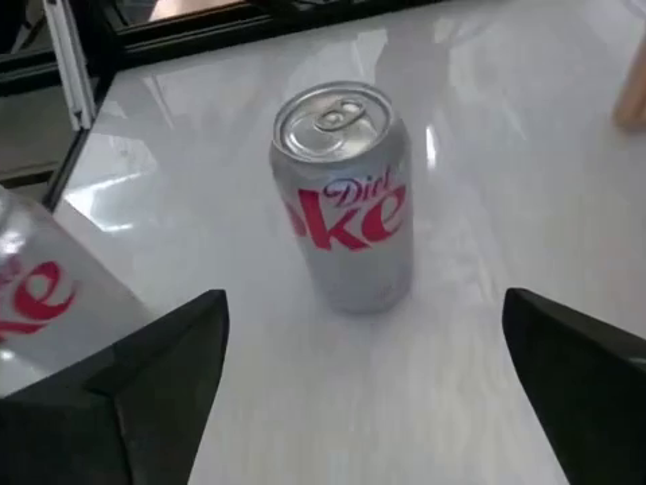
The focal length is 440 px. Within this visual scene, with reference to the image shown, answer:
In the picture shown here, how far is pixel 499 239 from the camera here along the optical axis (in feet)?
0.926

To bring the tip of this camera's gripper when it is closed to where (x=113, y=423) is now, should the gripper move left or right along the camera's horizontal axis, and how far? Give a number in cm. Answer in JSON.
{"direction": "left", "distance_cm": 4.0}

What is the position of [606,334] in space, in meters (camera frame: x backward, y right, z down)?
(-0.076, 0.050, 0.016)

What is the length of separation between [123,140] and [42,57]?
0.816 feet

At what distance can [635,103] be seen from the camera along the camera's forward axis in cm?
30.1

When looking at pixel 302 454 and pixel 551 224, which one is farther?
pixel 551 224

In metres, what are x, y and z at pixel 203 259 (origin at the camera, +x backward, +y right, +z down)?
(-0.322, -0.088, 0.012)

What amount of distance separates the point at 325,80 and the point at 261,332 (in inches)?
10.89

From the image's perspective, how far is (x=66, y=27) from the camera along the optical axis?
46.8 centimetres

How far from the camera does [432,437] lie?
0.219m

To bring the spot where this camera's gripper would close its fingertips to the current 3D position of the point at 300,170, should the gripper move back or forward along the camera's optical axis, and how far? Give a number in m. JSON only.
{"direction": "forward", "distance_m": 0.071}

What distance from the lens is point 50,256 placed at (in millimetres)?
212

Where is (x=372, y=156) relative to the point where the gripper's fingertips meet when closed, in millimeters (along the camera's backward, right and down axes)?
(-68, 8, -53)

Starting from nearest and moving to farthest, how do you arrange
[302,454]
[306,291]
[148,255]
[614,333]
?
[614,333], [302,454], [306,291], [148,255]

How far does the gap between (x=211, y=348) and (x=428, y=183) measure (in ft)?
0.860

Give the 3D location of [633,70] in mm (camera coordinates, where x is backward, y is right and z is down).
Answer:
(-292, 211, -116)

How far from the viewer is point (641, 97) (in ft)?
0.974

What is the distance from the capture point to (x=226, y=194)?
1.187ft

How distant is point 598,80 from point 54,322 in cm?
42.8

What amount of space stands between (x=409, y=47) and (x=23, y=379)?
0.437 meters

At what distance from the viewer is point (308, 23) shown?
502 mm

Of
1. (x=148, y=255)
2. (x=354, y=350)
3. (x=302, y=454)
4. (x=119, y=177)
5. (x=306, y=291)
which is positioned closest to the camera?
(x=302, y=454)

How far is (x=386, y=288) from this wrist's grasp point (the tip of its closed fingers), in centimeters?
14.3

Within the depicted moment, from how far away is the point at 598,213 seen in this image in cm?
28.0

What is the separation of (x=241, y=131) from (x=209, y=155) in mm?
40

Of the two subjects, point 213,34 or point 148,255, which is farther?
point 213,34

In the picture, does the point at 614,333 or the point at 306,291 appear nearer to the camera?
the point at 614,333
